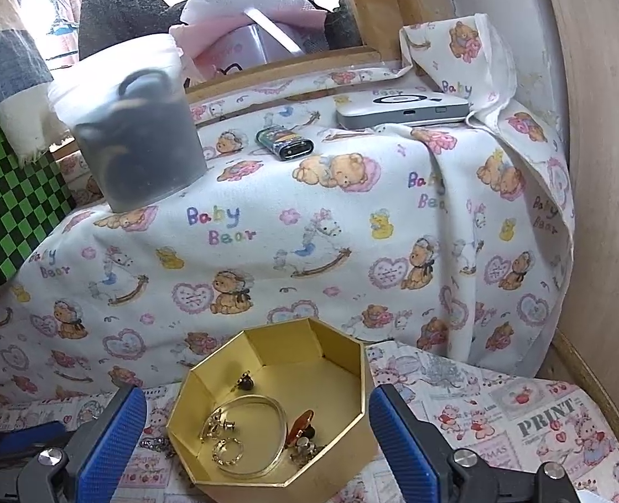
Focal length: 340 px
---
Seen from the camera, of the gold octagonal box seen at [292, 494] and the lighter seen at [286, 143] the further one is the lighter.
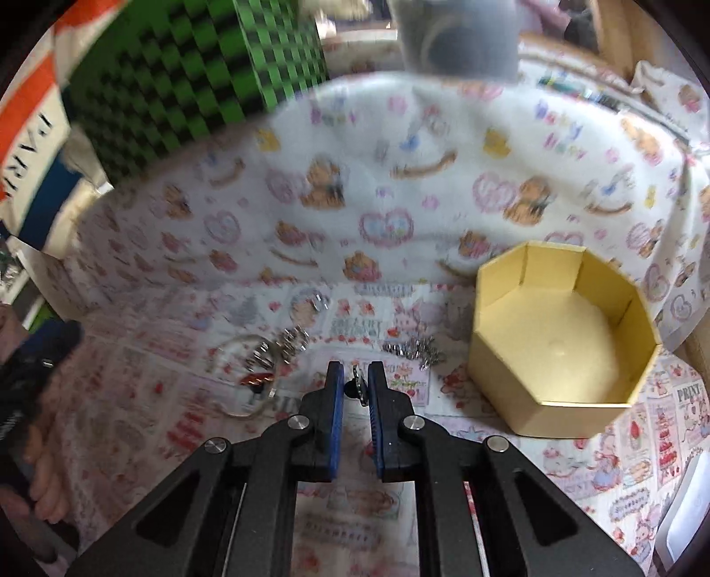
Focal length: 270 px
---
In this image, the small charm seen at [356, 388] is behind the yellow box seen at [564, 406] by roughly 0.055 metres.
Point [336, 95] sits 0.119 metres from the camera.
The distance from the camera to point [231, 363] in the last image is 0.183 metres.
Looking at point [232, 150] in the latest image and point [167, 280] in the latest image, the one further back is point [167, 280] in the latest image.
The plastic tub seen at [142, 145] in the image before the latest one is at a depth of 0.185 metres.
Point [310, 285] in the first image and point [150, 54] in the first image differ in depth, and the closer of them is point [150, 54] in the first image.
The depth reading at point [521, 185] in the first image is 0.205 metres.
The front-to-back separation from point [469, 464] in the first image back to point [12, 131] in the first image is 0.104 metres.
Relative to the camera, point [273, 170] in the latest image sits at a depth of 0.158 metres.
